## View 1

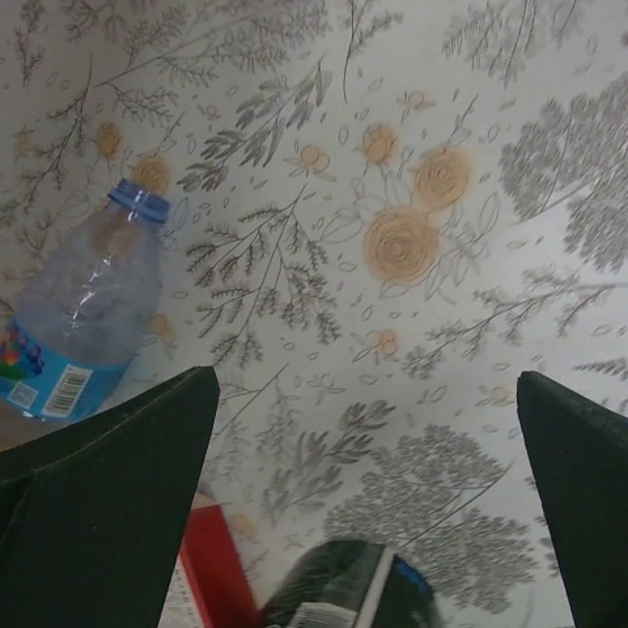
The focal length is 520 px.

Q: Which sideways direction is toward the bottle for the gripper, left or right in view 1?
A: Left.
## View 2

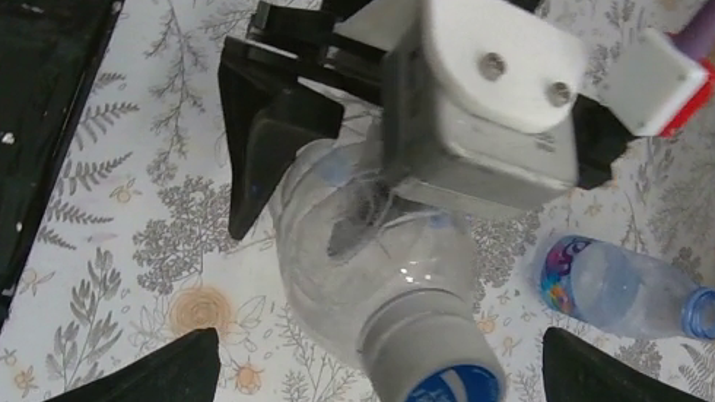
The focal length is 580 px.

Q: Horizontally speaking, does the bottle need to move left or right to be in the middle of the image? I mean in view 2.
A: Left.
